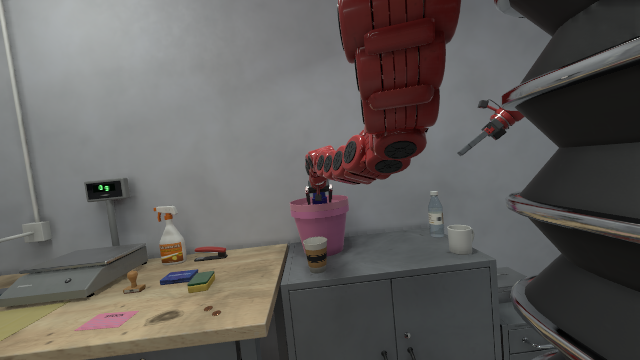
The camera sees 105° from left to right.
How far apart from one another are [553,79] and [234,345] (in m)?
0.84

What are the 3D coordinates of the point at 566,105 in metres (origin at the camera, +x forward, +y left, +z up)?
(0.135, -0.136, 0.041)

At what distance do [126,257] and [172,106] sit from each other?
71.8cm

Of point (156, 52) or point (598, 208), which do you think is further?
point (156, 52)

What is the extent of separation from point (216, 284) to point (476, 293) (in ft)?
3.00

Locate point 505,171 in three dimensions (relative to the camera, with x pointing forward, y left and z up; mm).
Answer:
(1305, -985, 45)

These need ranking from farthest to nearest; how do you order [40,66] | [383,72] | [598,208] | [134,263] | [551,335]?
1. [40,66]
2. [134,263]
3. [383,72]
4. [551,335]
5. [598,208]

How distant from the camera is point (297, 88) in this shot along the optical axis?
1.23 m

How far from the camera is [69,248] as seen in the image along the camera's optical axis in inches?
48.39

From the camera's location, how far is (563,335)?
142 mm

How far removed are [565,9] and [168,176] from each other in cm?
141.5

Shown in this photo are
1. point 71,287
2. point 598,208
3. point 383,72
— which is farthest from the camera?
point 71,287

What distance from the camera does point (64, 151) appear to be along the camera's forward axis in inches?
47.32

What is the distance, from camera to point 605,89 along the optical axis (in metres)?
0.12

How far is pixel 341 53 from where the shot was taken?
4.046 feet

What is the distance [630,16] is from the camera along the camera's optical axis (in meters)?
0.11

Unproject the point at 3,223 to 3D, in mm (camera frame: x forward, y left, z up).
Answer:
(1209, 1557, -214)

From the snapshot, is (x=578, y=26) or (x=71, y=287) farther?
(x=71, y=287)

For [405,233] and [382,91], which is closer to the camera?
[382,91]

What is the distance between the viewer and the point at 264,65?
122.0 cm

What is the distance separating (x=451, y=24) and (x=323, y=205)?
0.76 m

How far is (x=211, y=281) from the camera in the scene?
877 millimetres

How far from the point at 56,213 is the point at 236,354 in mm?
1239
